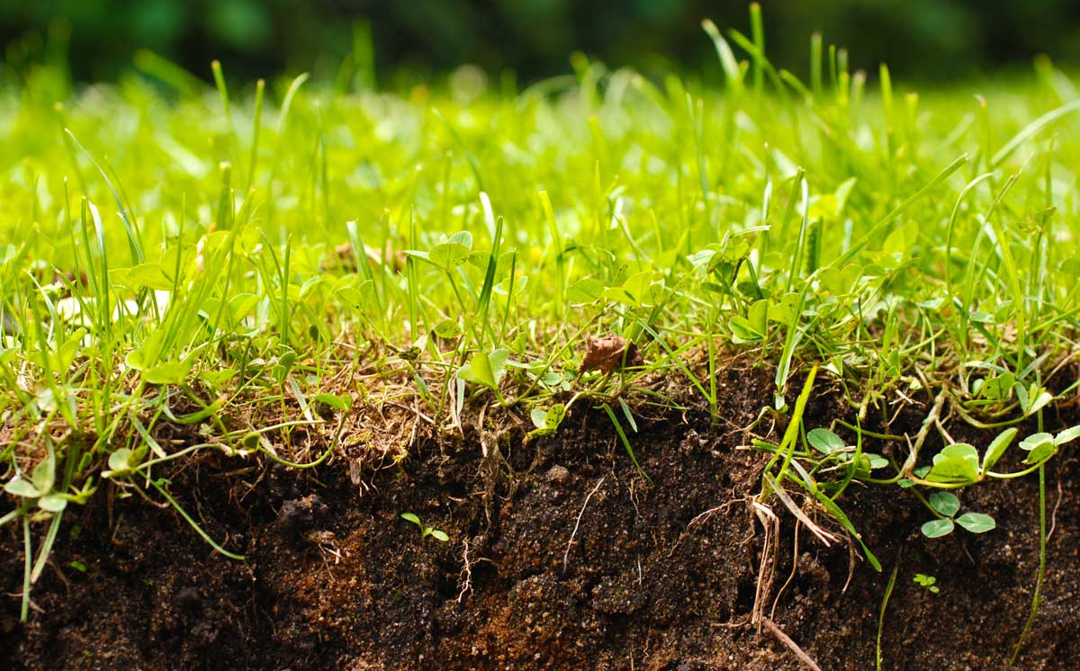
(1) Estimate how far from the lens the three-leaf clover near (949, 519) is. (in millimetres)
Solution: 400
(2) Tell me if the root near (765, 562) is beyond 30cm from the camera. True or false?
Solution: True.
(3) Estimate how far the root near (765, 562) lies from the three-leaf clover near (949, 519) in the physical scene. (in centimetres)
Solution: 6.0
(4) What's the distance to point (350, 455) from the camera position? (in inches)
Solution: 15.7
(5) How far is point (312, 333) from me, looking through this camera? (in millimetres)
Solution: 439
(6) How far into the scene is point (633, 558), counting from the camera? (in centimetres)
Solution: 40.2
